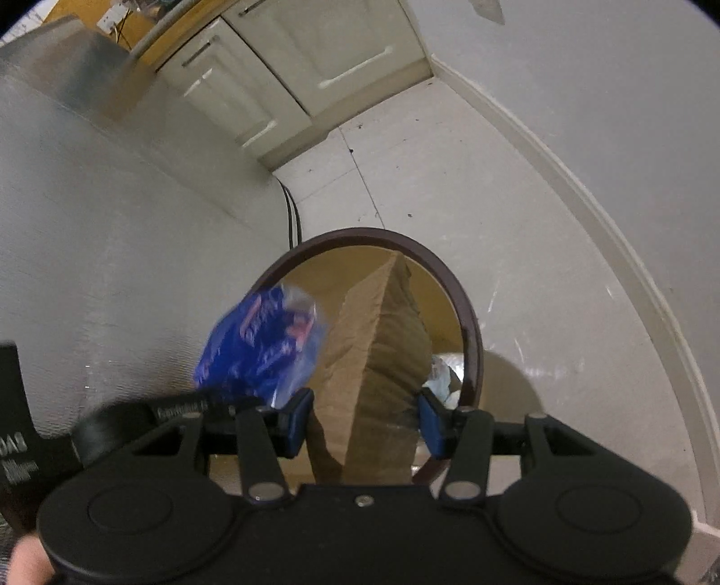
the wrapper @ <261, 347> depth from viewpoint	9.0 in
estimated depth of the white floor @ <428, 180>	24.6 in
camera range to the crumpled brown paper bag @ <378, 360>	4.3 in
